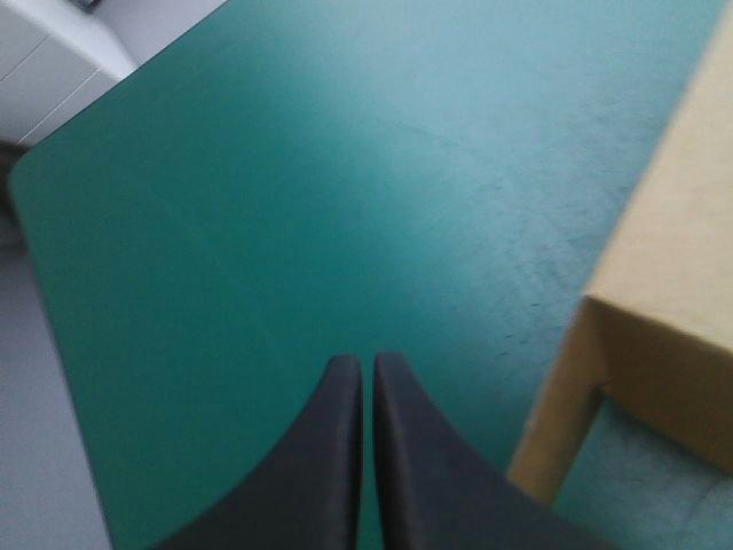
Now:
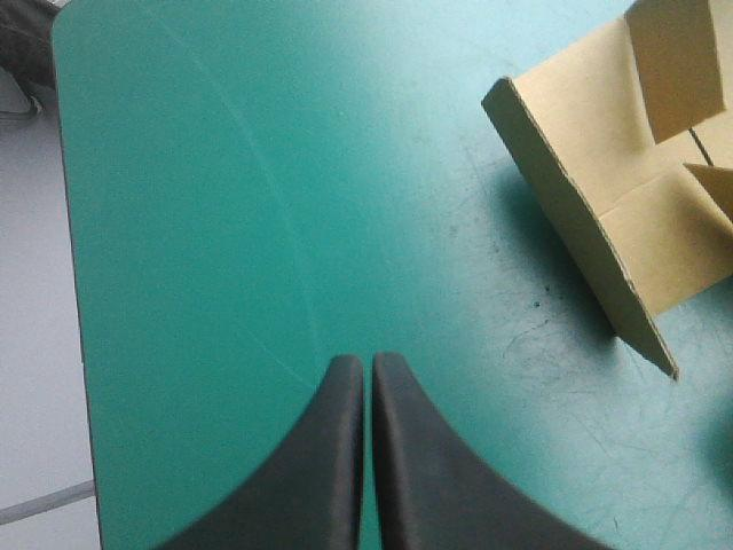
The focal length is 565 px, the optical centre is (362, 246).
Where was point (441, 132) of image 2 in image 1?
[371, 202]
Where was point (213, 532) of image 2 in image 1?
on the gripper
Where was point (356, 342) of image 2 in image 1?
hidden
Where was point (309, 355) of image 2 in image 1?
hidden
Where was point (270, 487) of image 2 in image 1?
on the gripper
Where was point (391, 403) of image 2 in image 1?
on the gripper
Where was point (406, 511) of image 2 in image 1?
on the gripper
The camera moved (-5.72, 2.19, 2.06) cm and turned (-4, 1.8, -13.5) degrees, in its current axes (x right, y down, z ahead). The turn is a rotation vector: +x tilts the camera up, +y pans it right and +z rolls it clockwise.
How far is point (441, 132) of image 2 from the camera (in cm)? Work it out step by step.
In image 1: (371, 202)
Lens distortion: small
With the camera's turn undone = (371, 202) rotated by (4, -1.8, 13.5) degrees = (368, 164)
Parallax in x = 368 - 441 = -73 px
Pixels from centre = 368 - 362 = 6 px
Depth = (focal length * move right - pixels from centre * move ahead) / parallax = (565 * (-5.72) - 6 * 2.06) / (-73) = (-3231.8 - 12.36) / (-73) = -3244.16 / (-73) = 44.4 cm
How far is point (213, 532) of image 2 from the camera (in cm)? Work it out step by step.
In image 1: it moves with the camera, so can't triangulate
Depth: about 6.1 cm
